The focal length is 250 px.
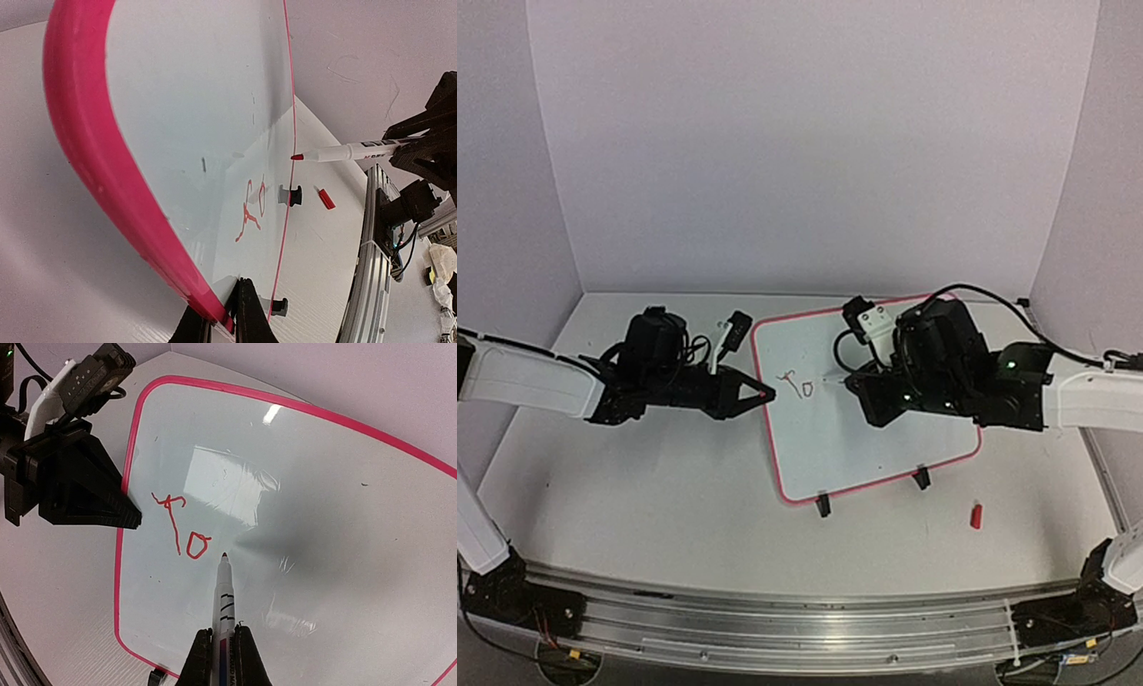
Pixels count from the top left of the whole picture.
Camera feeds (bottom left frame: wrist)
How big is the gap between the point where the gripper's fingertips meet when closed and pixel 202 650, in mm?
20

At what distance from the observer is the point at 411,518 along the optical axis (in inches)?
5.51

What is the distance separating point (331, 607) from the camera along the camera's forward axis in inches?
6.60

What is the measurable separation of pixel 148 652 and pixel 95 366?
270 mm

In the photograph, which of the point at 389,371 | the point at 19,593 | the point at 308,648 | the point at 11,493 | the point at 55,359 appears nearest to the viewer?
the point at 11,493

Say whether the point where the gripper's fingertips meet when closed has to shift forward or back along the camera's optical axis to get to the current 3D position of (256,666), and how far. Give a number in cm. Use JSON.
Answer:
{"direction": "back", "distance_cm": 2.7}

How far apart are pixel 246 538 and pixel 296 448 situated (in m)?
0.07

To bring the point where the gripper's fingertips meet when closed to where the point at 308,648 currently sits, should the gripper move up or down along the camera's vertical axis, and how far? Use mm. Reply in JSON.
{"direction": "down", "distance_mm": 62}

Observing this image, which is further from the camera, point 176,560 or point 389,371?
point 389,371

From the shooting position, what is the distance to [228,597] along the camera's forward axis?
0.11 meters

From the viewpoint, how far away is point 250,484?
16.8cm

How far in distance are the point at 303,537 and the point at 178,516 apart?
3.69 inches

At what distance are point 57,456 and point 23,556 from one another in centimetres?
29.1

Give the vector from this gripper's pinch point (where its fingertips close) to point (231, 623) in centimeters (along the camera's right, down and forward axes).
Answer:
(0.4, -0.6, 0.2)

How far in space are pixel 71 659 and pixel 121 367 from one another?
342mm

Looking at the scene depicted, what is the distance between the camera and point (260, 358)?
539mm

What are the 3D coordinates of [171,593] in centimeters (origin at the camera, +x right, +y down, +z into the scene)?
(-4.6, 7.0, 20.3)

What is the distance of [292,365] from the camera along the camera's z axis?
1.635 feet

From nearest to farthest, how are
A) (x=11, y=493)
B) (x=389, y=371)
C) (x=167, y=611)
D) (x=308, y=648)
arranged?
(x=11, y=493) < (x=308, y=648) < (x=167, y=611) < (x=389, y=371)

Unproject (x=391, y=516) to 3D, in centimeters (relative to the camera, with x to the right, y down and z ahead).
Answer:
(11.7, 0.3, 14.5)

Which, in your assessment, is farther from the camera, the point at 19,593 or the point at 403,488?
the point at 19,593

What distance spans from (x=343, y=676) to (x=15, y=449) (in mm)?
331

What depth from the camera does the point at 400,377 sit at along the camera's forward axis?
349 millimetres

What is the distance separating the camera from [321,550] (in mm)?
163

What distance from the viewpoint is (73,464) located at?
161mm

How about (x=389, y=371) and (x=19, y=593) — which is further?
(x=389, y=371)

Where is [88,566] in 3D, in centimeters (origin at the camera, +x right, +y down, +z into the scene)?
(-19.6, 7.8, 31.3)
